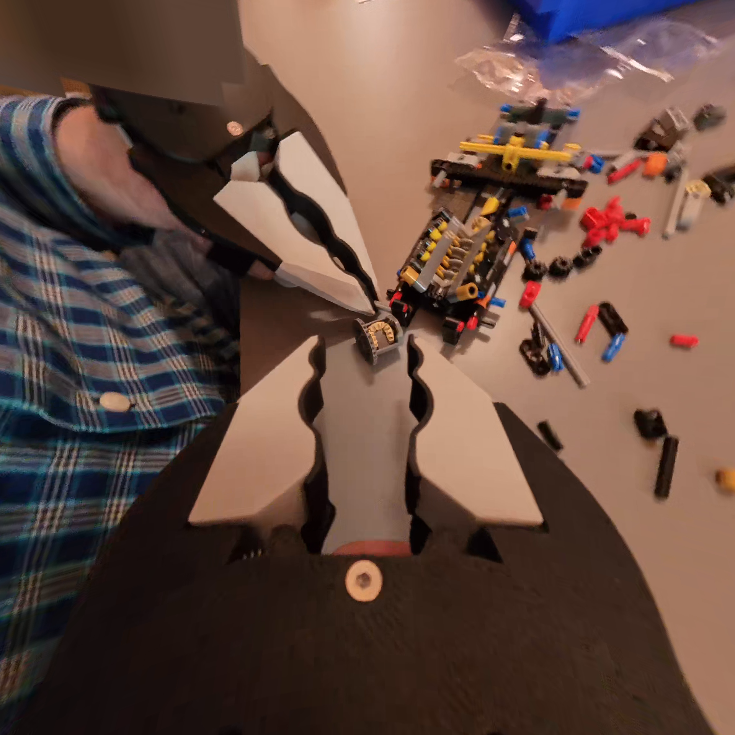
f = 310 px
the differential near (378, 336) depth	18.3 centimetres
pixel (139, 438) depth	14.8 centimetres
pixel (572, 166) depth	22.1 centimetres
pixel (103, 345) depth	14.8 centimetres
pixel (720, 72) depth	23.5 centimetres
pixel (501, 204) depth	21.8 centimetres
